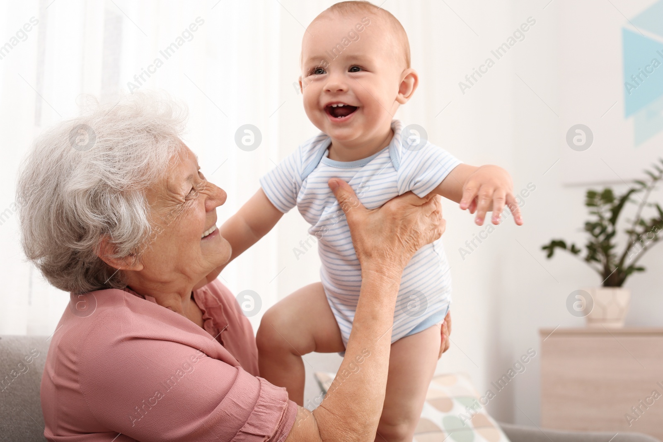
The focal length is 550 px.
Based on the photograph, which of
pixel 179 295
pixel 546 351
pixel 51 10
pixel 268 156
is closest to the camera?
pixel 179 295

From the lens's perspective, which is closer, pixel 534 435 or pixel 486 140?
pixel 534 435

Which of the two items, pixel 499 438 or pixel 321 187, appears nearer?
pixel 321 187

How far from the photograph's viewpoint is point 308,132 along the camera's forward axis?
7.88 ft

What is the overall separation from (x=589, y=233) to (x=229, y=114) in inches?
104

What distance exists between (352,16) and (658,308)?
313cm

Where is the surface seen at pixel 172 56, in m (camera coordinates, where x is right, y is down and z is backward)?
(-0.51, -0.53, -1.78)

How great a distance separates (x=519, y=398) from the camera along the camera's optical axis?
3824 millimetres

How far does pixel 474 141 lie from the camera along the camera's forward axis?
3562 millimetres

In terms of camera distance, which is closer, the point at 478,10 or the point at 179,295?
the point at 179,295

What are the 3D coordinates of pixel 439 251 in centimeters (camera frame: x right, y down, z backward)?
(26, 7, -132)

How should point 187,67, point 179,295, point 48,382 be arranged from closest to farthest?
point 48,382
point 179,295
point 187,67

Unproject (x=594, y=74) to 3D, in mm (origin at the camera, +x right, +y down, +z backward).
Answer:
(1732, -968, -3654)

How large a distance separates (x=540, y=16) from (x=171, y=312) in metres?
3.64

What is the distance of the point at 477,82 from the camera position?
3611 millimetres

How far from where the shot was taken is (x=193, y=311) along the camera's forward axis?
4.28 feet

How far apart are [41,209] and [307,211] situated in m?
0.54

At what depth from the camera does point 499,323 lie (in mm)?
3822

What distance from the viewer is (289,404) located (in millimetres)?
1001

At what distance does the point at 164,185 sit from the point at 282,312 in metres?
0.40

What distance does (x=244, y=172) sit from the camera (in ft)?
6.89

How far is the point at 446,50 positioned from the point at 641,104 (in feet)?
4.22

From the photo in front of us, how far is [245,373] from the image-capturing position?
100cm
